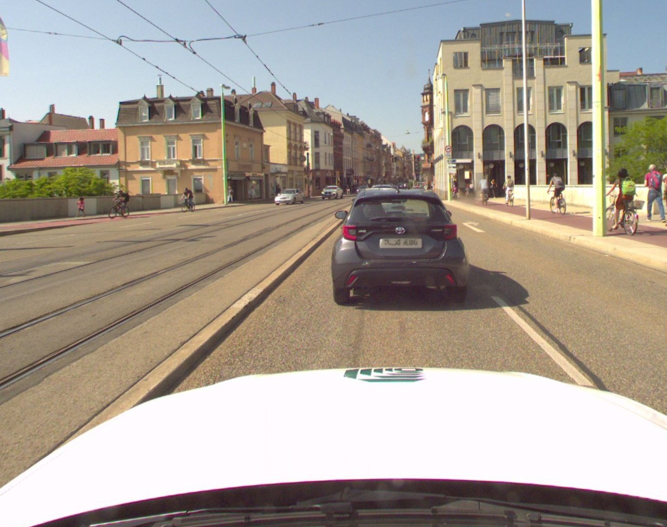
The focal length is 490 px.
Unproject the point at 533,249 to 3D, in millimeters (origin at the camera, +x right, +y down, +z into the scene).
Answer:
(4679, -317, 11059)

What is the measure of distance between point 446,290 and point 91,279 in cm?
595

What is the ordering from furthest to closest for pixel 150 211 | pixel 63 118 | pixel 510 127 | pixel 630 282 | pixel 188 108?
1. pixel 63 118
2. pixel 188 108
3. pixel 510 127
4. pixel 150 211
5. pixel 630 282

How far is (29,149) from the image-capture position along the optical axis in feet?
175

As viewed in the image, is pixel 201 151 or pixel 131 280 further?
pixel 201 151

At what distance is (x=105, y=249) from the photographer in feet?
42.7

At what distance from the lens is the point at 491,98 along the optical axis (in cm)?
4179

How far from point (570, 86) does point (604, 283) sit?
133 ft

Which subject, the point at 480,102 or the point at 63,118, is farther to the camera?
the point at 63,118

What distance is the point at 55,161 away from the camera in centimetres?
5223

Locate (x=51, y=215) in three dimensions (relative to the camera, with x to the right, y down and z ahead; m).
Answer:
(-15.98, -2.89, 29.33)

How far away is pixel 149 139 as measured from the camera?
49169 mm

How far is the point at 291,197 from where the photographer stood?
1713 inches

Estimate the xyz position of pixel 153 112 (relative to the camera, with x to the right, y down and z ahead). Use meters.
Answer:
(-17.97, -15.09, 48.79)

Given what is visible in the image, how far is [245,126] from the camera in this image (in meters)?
52.2

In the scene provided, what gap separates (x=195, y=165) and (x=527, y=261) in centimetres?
4376

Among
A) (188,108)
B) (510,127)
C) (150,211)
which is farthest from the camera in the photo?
(188,108)

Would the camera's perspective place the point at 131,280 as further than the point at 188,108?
No

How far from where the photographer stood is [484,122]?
42.2m

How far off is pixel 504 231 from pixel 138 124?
1718 inches

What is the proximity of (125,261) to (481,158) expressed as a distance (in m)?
38.0

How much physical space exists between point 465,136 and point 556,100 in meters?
8.78

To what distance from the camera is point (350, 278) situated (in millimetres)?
6112
